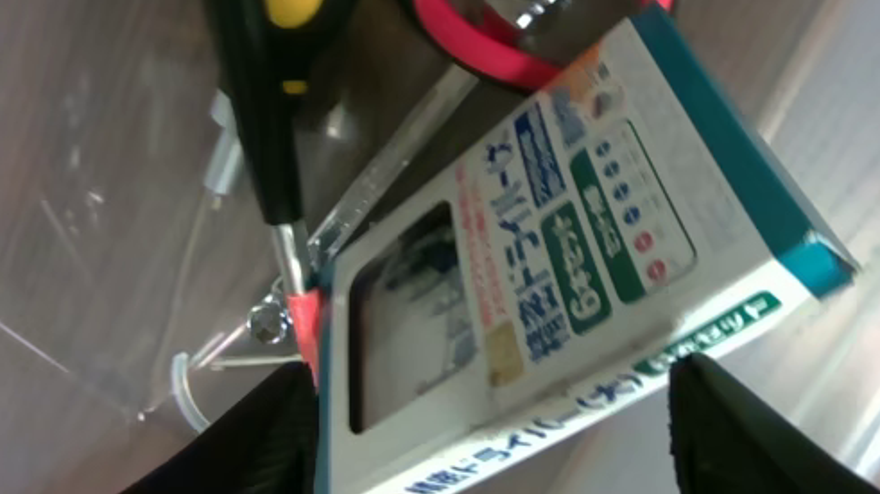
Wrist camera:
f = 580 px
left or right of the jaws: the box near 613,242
Right
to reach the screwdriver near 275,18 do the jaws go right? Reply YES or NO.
NO
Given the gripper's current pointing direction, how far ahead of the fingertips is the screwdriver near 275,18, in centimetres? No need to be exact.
9 cm
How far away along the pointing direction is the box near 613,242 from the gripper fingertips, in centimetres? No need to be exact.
3 cm
